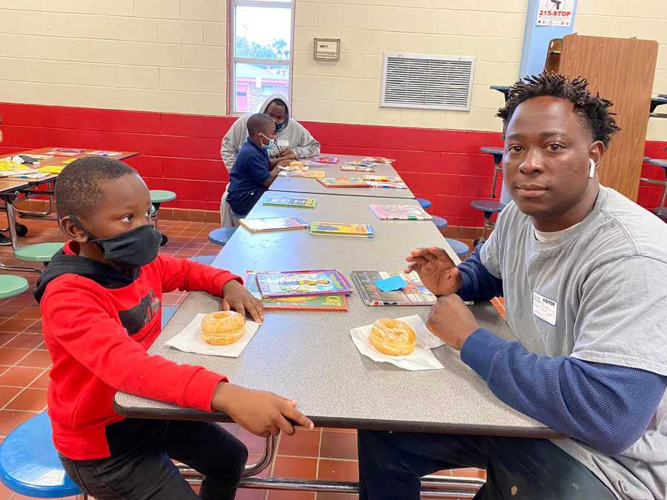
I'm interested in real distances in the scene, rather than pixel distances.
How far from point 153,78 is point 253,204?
2.56 metres

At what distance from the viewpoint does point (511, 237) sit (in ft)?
4.75

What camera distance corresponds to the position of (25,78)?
17.5 feet

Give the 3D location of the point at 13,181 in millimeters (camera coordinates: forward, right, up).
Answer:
(3266, -2109, 455)

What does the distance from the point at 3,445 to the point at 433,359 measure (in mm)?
1125

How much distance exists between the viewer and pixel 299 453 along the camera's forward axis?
2.15 metres

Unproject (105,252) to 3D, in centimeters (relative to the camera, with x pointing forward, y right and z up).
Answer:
(118, -54, -1)

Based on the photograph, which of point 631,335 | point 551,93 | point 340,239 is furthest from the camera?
point 340,239

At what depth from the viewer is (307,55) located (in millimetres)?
5211

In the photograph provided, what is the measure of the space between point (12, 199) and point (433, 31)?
416 cm

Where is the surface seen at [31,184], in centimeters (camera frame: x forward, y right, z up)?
(324, -198, 43)

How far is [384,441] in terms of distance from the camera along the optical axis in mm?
1433

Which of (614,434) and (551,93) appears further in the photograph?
(551,93)

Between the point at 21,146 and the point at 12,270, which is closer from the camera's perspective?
the point at 12,270

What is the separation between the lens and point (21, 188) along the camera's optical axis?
3195 millimetres

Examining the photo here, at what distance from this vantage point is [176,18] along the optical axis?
16.8 ft

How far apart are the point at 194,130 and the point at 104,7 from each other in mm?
1501

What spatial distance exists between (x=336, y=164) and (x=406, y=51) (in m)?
1.65

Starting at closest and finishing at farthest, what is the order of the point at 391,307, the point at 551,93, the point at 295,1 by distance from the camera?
the point at 551,93
the point at 391,307
the point at 295,1

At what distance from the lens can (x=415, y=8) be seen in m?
5.07

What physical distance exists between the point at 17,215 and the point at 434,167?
175 inches

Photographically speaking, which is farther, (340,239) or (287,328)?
(340,239)

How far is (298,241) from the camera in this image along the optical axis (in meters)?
2.08
